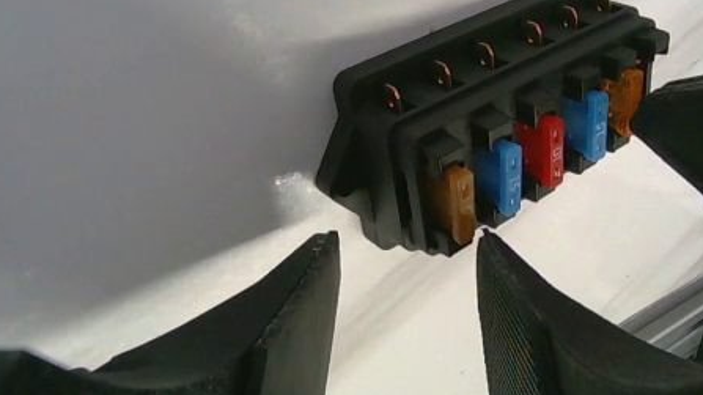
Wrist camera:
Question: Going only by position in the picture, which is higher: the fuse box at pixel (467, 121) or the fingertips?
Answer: the fuse box at pixel (467, 121)

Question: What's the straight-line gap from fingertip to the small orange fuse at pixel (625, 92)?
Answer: 0.079 meters

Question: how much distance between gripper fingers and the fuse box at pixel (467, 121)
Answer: 0.035 meters

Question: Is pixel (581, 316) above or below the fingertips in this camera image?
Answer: below

